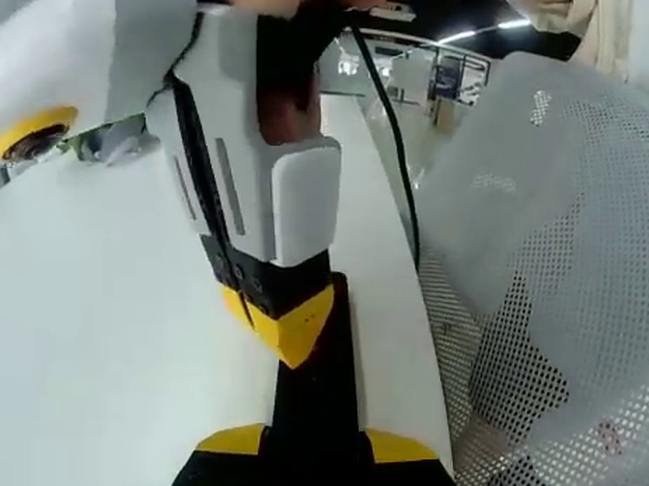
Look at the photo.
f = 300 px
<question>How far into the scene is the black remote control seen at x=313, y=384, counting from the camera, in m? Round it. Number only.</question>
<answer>0.12</answer>
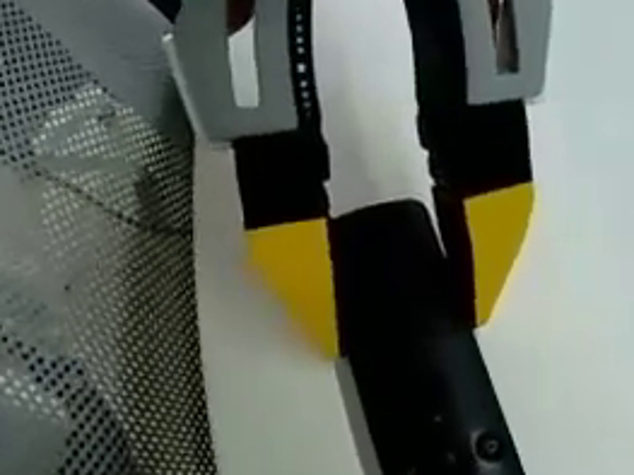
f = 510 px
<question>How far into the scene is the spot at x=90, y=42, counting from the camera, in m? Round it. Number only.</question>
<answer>0.20</answer>
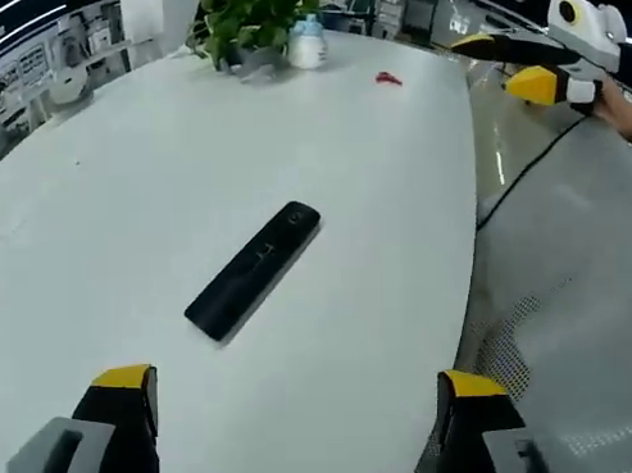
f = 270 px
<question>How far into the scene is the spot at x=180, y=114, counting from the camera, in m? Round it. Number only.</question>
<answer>0.42</answer>
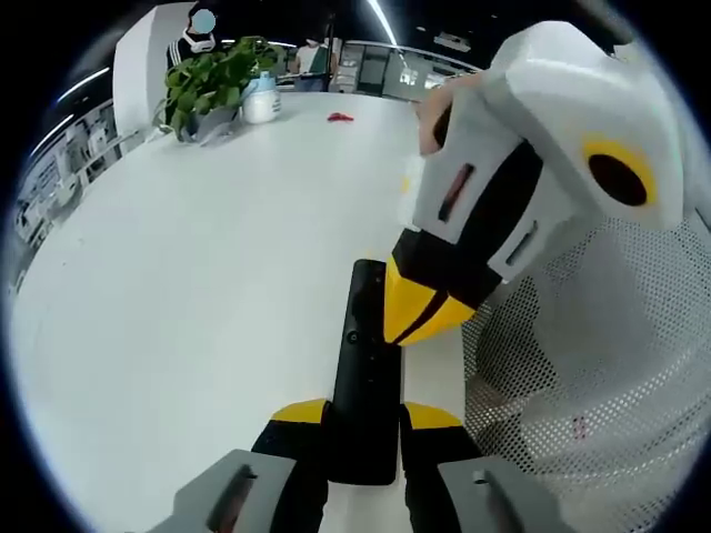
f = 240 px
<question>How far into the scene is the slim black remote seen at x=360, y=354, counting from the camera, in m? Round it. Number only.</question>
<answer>0.13</answer>
